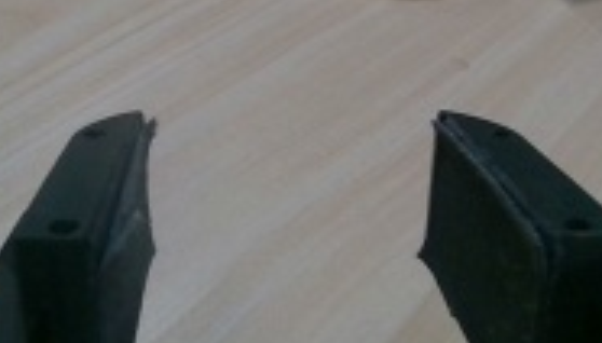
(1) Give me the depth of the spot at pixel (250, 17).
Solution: 0.234 meters
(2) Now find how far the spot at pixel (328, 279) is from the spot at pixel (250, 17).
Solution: 0.095 meters
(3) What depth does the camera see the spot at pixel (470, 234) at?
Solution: 0.092 meters
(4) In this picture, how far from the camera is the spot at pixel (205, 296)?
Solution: 0.175 meters
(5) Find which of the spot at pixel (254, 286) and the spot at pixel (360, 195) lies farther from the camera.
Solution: The spot at pixel (360, 195)
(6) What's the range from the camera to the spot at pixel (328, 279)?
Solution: 0.190 meters
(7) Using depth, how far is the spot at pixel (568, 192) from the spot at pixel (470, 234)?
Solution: 0.014 meters
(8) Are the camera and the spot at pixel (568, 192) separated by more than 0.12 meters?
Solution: Nope
